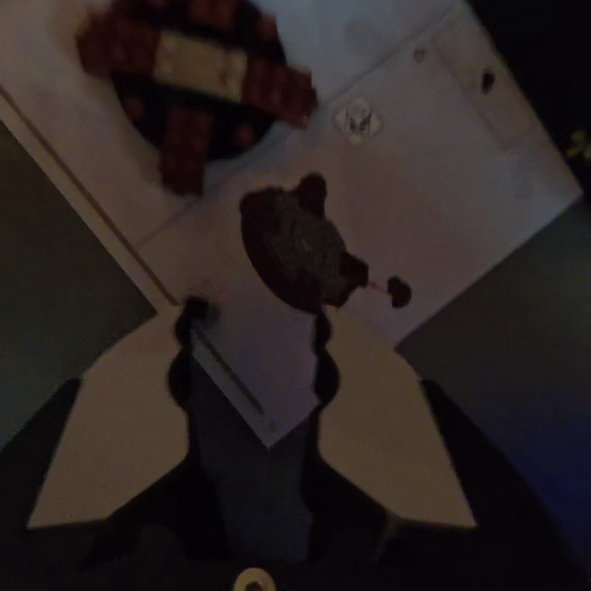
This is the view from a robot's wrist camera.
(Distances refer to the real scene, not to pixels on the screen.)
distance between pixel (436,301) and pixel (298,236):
2.5 inches.
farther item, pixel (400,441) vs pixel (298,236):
Pixel (298,236).
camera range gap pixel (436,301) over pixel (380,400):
3.1 inches.
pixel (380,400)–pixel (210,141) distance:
4.4 inches.
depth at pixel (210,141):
5.6 inches.
